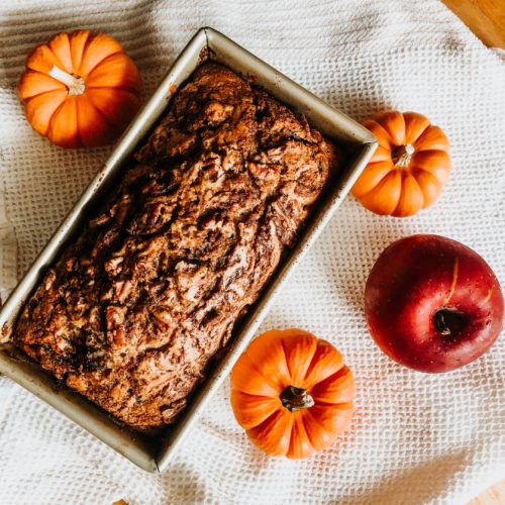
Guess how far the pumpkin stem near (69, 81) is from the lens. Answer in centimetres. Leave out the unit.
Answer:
58.0
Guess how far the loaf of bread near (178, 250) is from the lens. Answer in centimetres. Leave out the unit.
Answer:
51.3
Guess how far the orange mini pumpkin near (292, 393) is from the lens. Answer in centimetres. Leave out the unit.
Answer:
57.8
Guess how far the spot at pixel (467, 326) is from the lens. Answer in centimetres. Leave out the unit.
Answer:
58.1
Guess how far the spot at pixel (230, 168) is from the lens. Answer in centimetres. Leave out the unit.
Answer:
52.0
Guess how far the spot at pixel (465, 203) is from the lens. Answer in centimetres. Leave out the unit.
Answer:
63.3
